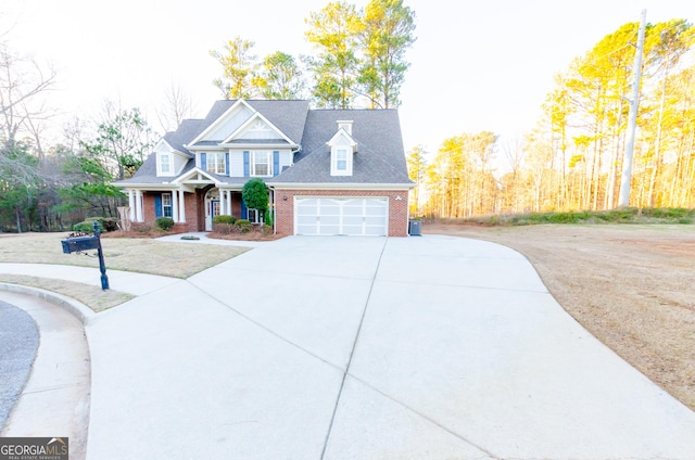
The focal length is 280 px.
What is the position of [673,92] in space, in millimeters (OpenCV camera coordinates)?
(22085, -9297, 19016)

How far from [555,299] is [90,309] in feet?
25.4

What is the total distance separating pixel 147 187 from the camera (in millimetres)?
16250

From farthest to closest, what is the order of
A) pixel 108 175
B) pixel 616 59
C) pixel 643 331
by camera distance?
pixel 108 175 > pixel 616 59 > pixel 643 331

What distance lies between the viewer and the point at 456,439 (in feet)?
6.43

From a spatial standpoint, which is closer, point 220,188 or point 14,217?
point 220,188

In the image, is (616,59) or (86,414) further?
(616,59)

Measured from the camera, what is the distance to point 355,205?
1422 cm

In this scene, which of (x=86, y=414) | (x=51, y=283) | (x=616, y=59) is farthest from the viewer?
(x=616, y=59)

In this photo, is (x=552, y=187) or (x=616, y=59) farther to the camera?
(x=552, y=187)

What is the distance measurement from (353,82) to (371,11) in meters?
5.85

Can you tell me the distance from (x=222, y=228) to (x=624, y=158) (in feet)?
81.2

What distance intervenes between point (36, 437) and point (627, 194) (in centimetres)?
2625

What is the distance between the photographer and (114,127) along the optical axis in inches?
917

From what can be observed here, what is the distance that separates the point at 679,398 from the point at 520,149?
31.9 metres

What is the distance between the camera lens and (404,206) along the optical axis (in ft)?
45.6

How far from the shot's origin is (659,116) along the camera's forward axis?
19.1m

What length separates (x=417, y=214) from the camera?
115 ft

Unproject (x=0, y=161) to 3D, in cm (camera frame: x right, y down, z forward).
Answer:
(-1472, -293, 1192)

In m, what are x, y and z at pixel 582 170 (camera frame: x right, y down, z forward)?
(21.86, -5.50, 26.12)

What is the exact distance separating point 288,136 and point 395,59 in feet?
50.9

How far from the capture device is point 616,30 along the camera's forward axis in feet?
60.6

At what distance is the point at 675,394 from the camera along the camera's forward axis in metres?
2.41
